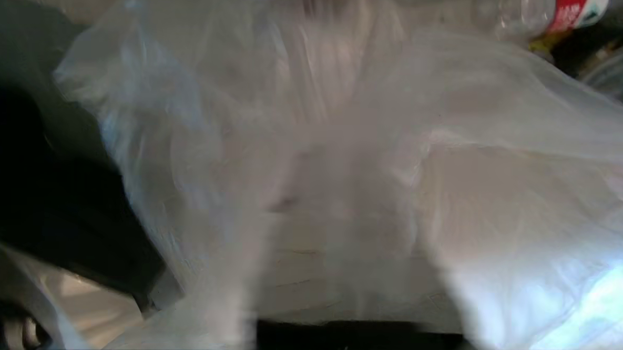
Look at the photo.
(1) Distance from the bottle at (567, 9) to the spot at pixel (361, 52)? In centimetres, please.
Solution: 23.5cm.
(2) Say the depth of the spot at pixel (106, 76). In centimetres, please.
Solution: 42.1cm.
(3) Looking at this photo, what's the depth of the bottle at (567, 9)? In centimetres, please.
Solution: 38.9cm.
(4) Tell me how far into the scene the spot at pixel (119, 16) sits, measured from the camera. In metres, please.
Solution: 0.397m.
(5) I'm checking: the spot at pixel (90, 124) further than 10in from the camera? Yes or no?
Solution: Yes.
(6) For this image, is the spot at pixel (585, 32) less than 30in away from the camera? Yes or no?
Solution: Yes.
